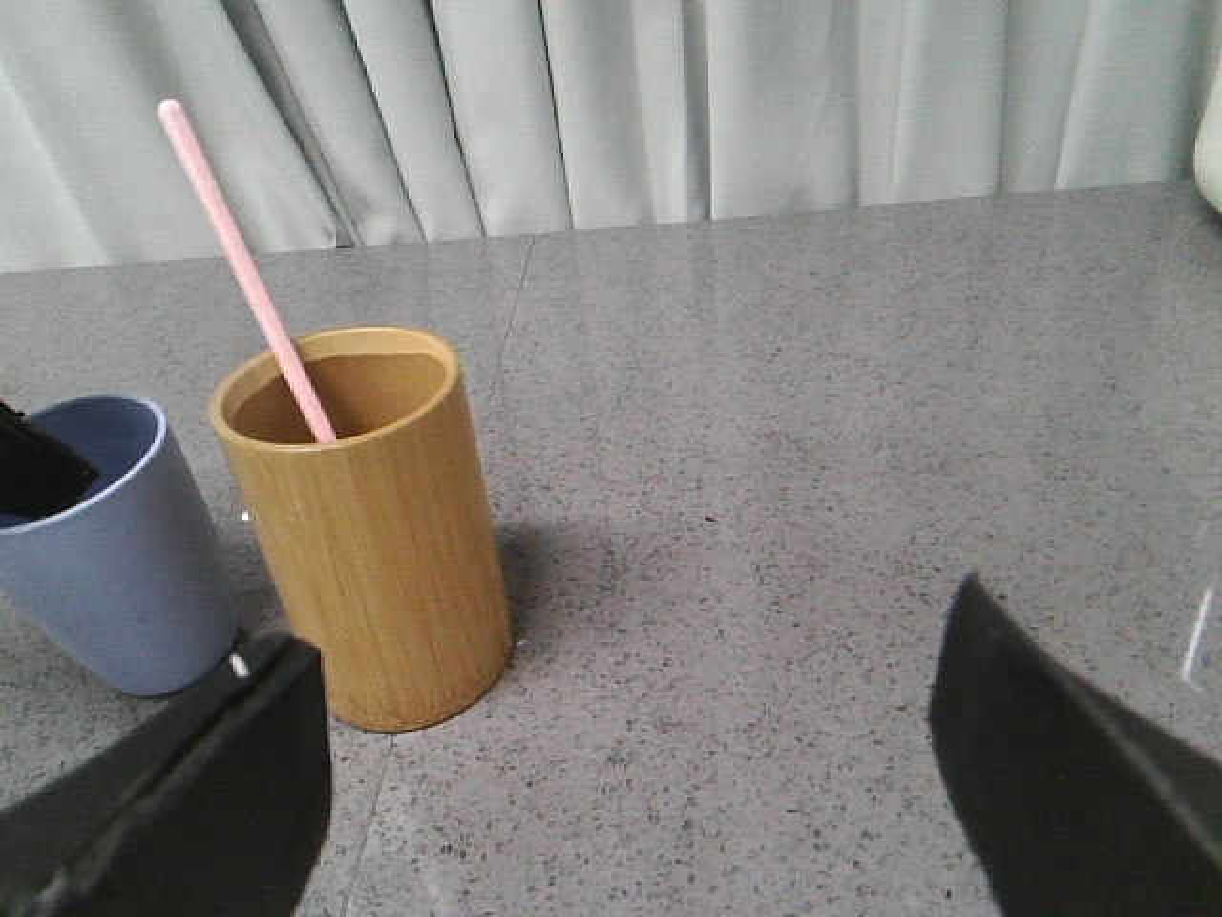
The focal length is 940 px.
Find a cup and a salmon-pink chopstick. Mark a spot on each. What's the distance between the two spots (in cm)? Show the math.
Cup: at (371, 520), depth ≈ 29.9 cm
Salmon-pink chopstick: at (172, 113), depth ≈ 31.2 cm
Gap in the image plane ≈ 14.9 cm
Depth gap = 31.2 - 29.9 = 1.3 cm
Straight-line distance = √(gap in the image plane² + depth gap²) = √(14.9² + 1.3²) = 15.0 cm
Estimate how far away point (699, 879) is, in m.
0.296
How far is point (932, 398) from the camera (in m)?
0.502
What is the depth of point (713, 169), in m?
0.715
